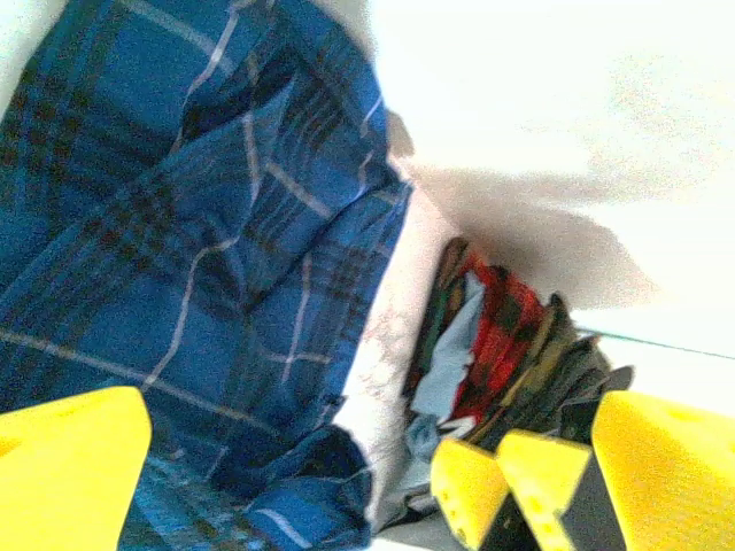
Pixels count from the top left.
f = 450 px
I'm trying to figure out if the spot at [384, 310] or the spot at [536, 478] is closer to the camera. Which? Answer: spot at [536, 478]
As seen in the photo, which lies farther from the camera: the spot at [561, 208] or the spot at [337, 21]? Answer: spot at [561, 208]
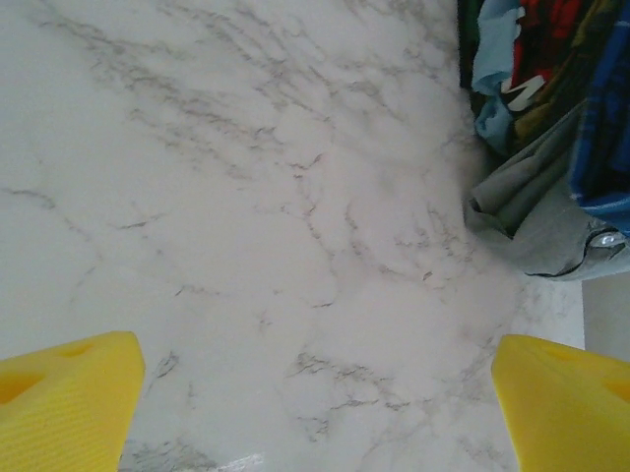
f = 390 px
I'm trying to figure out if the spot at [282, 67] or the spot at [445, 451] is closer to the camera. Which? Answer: spot at [282, 67]
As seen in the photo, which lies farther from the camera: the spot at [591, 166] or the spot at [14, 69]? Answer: spot at [591, 166]
